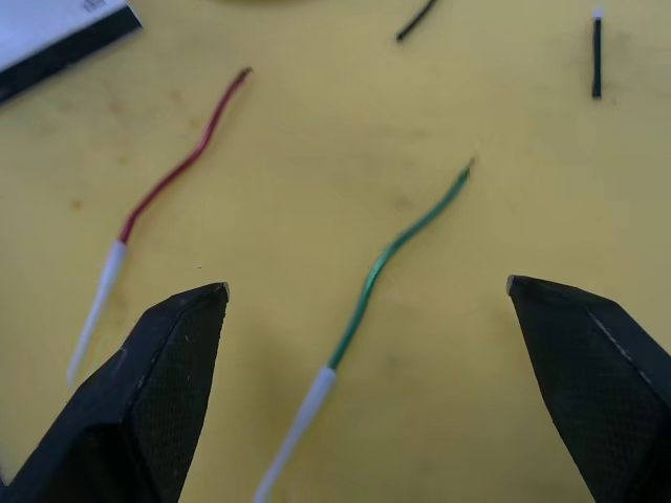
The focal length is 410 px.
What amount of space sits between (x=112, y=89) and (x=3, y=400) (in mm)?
129

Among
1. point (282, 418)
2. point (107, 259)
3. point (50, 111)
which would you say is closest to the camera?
point (282, 418)

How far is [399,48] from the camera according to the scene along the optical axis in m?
0.188

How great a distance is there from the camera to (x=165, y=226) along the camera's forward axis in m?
0.148

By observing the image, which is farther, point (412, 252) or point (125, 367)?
point (412, 252)

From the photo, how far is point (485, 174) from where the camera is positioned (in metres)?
0.155

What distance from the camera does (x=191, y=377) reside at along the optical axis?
3.03 inches

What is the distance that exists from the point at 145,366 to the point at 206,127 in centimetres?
12.8

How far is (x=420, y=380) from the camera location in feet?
0.402

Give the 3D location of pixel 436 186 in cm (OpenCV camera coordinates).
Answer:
(3.8, -2.3, 15.4)

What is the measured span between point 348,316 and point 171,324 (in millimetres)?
69

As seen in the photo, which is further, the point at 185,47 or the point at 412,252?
the point at 185,47

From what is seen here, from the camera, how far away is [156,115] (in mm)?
172

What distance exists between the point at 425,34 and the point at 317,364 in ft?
0.522

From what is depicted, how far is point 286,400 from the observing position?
121 millimetres

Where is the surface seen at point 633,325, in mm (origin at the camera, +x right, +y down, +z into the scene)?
(51, 13, 70)

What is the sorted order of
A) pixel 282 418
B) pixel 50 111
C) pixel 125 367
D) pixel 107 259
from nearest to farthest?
pixel 125 367, pixel 282 418, pixel 107 259, pixel 50 111

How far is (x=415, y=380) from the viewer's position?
12.3 cm

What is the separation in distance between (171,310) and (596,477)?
0.266ft

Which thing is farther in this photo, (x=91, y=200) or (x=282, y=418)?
(x=91, y=200)

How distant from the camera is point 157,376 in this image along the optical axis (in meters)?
0.063

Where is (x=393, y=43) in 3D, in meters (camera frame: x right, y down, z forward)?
(0.027, -0.095, 0.189)

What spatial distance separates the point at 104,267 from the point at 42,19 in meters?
0.133
